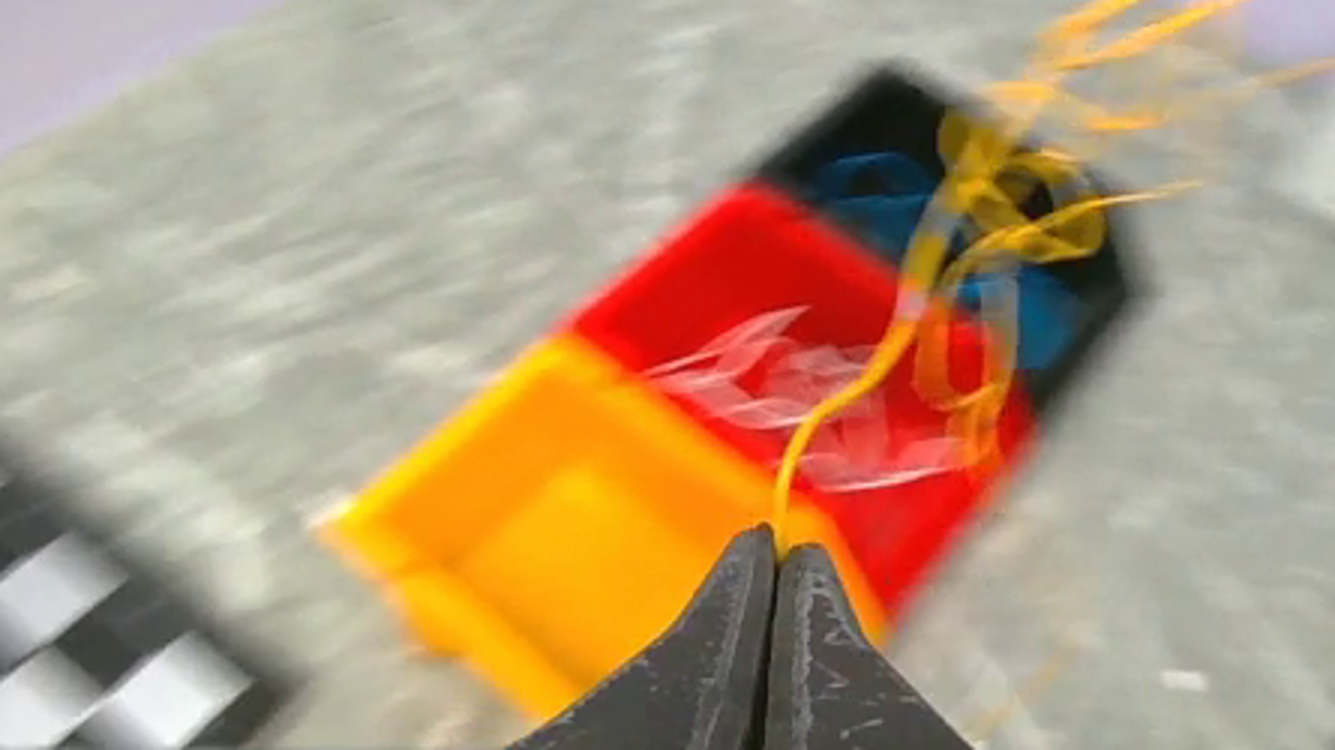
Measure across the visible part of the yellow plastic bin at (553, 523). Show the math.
True size ≈ 14.1 cm
Edge pixels: (422, 641), (677, 409)
Apparent size = sqrt((677 - 422)^2 + (641 - 409)^2) = 345 px
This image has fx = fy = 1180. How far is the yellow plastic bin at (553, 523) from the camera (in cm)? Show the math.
Distance = focal length * true size / apparent size = 1180 * 14.1 / 345 = 48.2 cm
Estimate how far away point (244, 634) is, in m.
0.482
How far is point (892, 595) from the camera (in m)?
0.488
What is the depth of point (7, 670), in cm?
44.2
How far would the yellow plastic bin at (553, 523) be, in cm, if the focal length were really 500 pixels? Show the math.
Distance = focal length * true size / apparent size = 500 * 14.1 / 345 = 20.4 cm
